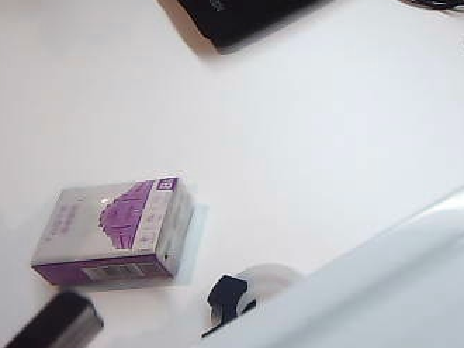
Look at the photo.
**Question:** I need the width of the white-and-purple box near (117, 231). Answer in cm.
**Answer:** 5.6 centimeters

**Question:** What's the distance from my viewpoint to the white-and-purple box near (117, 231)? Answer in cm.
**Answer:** 34.7 centimeters

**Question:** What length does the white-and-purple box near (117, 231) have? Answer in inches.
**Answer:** 3.2 inches

